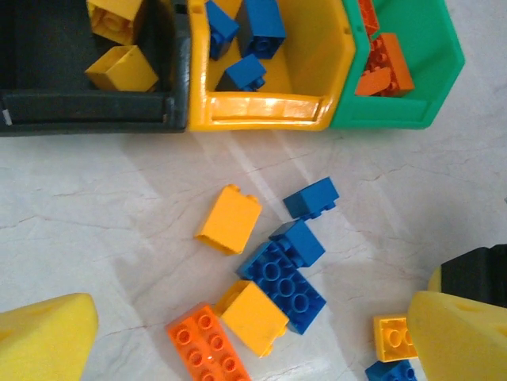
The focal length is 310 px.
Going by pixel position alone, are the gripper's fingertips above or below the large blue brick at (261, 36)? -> below
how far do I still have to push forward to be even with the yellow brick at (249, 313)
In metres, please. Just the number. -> 0.081
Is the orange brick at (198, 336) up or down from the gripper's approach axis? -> down
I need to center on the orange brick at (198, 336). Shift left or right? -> left
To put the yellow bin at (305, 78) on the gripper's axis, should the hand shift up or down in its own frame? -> up
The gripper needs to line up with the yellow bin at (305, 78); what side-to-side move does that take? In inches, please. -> right: 2.0
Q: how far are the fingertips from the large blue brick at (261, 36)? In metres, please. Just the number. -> 0.235
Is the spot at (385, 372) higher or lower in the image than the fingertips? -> lower
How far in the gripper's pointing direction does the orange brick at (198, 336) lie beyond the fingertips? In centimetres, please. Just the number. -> 7.3
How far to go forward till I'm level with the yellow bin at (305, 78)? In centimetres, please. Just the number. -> 22.4
